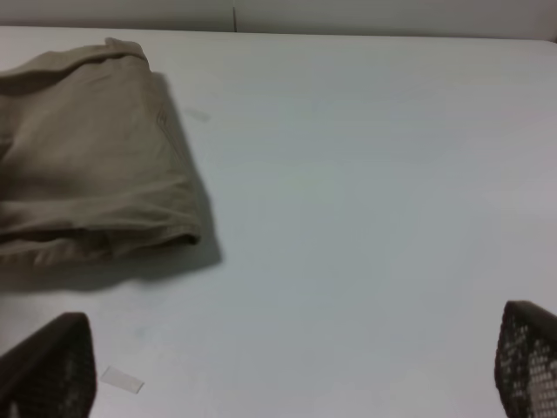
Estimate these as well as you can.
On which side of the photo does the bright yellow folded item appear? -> The folded item is brown rather than bright yellow, and it appears on the left side.
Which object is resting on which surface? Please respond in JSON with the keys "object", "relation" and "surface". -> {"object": "brown folded item", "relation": "on", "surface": "white tabletop"}
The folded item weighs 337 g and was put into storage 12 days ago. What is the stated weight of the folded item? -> 337 g
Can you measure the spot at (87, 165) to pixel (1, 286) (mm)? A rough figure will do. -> Pixel (1, 286) lies at a distance from the spot at (87, 165) of about 122 millimeters.
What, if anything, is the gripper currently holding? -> The gripper is not holding anything.
